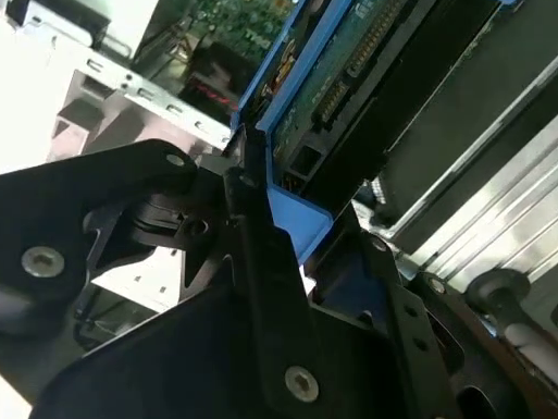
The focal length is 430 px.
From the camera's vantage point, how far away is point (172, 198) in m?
0.103

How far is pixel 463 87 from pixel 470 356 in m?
0.350

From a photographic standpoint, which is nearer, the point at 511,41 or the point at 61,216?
the point at 61,216

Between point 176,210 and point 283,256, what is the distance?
32mm

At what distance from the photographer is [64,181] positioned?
0.082m

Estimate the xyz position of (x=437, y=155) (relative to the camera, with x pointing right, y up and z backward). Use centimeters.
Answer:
(12.7, 4.4, -35.0)

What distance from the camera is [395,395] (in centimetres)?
7.6

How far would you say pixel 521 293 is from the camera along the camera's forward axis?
0.584 metres

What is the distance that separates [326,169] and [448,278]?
528mm

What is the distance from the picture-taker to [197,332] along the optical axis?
72 millimetres

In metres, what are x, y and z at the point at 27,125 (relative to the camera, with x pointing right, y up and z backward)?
(-0.299, 0.100, -0.497)

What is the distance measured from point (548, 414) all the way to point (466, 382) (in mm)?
16

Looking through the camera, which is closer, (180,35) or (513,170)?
(180,35)

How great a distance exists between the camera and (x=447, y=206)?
327 millimetres

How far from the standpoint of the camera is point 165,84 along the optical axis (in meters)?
0.314

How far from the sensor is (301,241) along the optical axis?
12.8 cm

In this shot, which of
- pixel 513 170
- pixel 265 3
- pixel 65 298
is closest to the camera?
pixel 65 298

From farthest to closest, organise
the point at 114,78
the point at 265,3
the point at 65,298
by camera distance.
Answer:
the point at 265,3 > the point at 114,78 > the point at 65,298

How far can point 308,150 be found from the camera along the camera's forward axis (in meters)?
0.127

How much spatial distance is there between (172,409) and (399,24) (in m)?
0.100

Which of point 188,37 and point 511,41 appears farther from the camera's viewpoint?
point 188,37

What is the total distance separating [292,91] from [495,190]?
453 mm

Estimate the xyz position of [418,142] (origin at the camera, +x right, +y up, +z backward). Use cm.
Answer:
(13.0, 6.3, -40.8)
